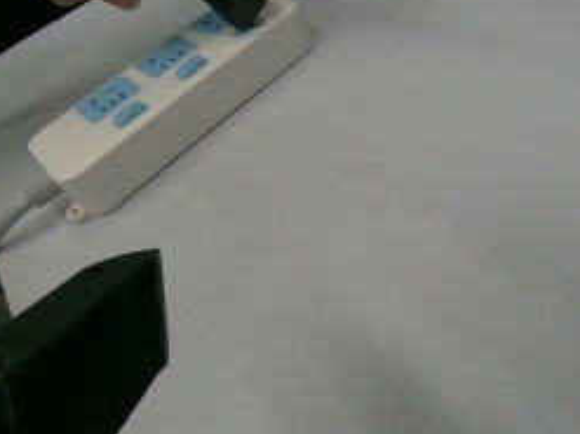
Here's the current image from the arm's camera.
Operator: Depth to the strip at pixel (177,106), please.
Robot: 10.9 inches
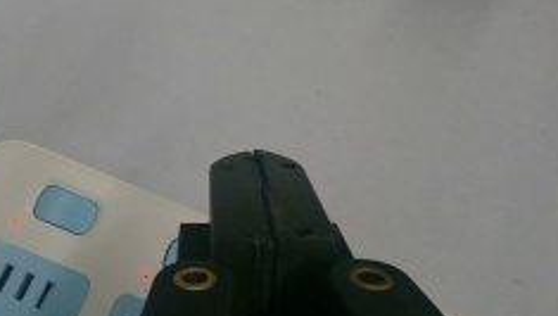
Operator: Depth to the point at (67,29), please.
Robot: 8.1 inches
